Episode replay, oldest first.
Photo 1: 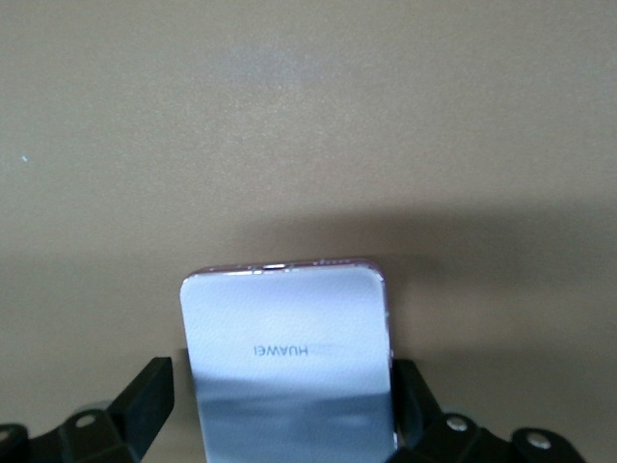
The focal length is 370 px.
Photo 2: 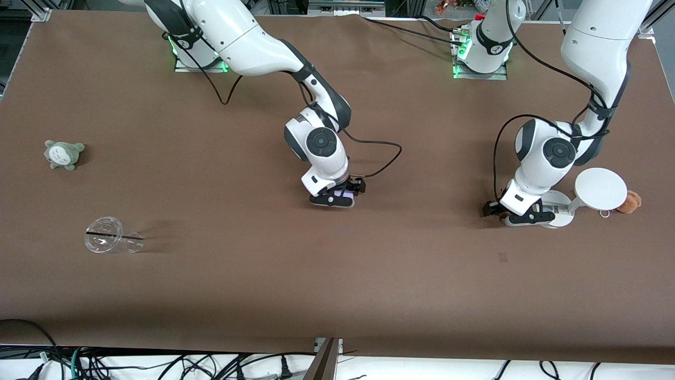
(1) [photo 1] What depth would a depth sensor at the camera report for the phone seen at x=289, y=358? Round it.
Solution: Roughly 13 centimeters
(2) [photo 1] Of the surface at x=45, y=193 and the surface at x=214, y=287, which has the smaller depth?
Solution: The surface at x=214, y=287
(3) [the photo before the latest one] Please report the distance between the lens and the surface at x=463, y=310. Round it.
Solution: Roughly 14 centimeters
